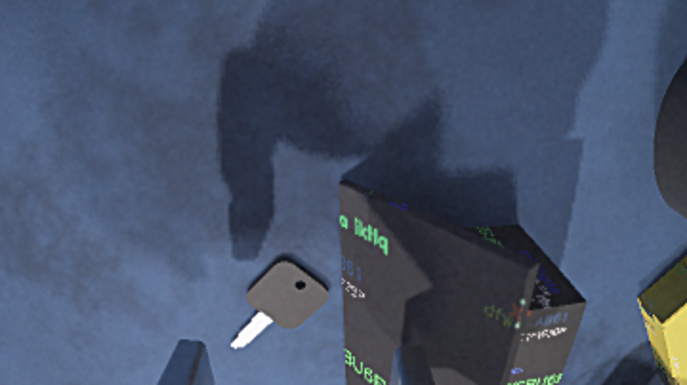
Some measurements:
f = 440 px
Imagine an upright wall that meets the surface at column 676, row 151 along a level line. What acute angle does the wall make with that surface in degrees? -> 0
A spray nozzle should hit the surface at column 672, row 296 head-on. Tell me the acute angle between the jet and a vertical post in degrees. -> 90
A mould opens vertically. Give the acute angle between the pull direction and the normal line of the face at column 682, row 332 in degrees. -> 0
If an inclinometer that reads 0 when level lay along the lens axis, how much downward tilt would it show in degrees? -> 68
